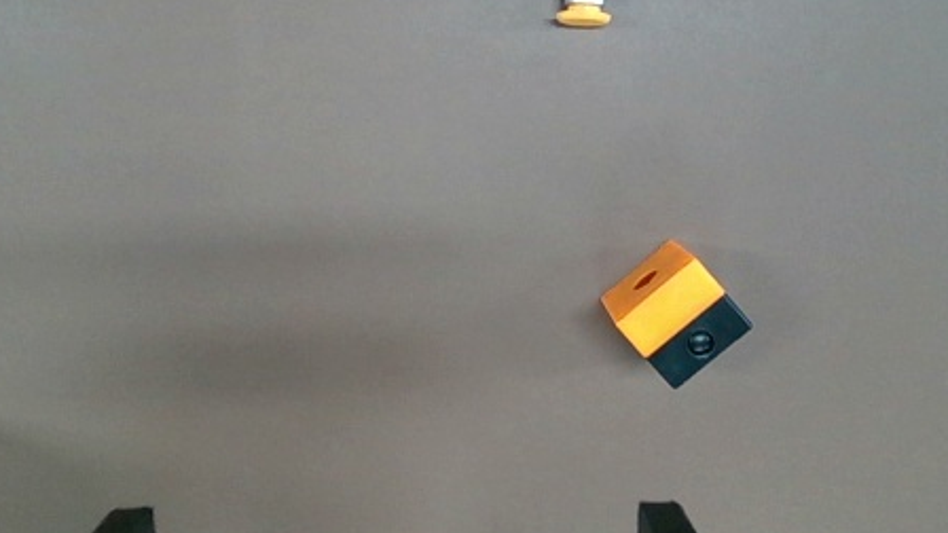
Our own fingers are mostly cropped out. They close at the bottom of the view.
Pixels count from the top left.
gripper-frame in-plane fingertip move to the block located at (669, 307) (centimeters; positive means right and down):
(16.4, 4.5)
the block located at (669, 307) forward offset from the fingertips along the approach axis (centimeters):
39.2
